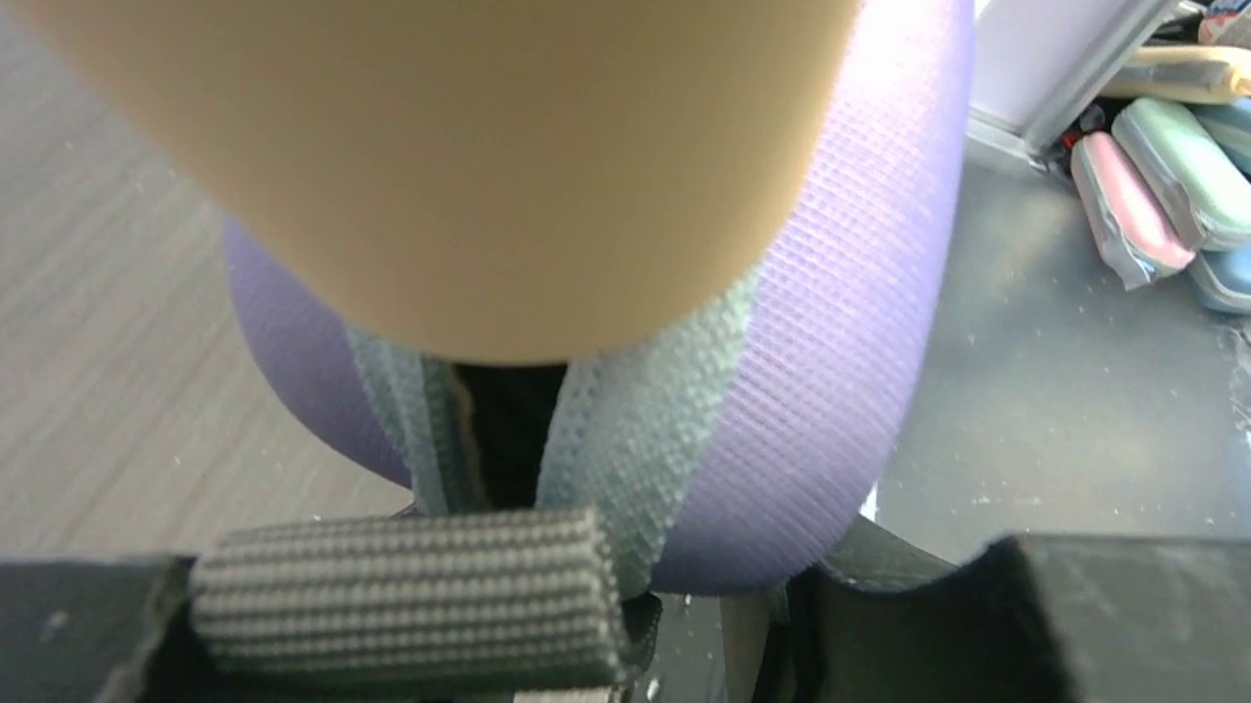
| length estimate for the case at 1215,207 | 0.176m |
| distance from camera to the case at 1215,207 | 0.627m |
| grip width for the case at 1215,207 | 0.075m |
